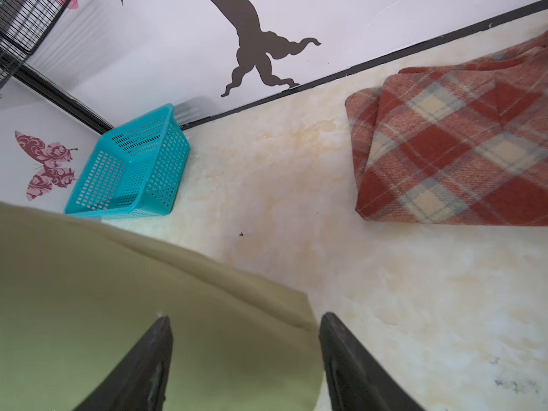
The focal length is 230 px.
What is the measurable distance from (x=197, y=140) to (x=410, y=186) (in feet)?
1.603

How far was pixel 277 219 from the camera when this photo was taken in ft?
1.274

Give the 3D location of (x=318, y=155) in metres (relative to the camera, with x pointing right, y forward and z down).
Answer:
(0.073, 0.403, -0.081)

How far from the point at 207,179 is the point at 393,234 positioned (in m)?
0.369

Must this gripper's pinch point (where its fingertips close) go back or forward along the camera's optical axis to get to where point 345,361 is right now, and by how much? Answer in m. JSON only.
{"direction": "back", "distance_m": 0.018}

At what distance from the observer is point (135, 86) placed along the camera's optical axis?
0.573m

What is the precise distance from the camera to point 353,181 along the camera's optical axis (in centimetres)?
35.8

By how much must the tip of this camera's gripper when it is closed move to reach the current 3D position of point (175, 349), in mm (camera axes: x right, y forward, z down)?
(-42, 29, 28)

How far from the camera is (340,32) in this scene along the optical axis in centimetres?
42.8

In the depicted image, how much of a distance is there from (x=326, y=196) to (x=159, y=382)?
320 millimetres

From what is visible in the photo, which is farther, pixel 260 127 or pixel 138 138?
pixel 138 138

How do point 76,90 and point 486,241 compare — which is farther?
point 76,90

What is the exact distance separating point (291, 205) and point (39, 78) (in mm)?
778

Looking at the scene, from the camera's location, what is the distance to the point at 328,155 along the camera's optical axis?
1.292 ft

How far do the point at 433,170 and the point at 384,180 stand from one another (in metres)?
0.050

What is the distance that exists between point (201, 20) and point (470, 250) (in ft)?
1.771

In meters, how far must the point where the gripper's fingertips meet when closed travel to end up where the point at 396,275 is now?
0.251

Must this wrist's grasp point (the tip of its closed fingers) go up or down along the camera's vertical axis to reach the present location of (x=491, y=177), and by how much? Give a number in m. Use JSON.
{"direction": "up", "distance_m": 0.074}

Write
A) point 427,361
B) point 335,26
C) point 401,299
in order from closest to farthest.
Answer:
point 427,361
point 401,299
point 335,26

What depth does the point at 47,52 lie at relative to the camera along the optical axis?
1.627 feet

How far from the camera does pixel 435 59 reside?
14.90 inches

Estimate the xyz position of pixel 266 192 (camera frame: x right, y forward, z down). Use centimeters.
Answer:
(-1.7, 42.0, -2.2)

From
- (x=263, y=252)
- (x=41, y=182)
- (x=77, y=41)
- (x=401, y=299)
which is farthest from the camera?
(x=41, y=182)

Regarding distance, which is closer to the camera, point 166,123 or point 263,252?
point 263,252

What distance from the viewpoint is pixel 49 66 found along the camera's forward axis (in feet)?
1.739

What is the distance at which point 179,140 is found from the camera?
0.533 metres

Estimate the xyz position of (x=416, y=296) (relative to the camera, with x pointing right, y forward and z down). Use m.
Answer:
(0.153, 0.277, 0.092)
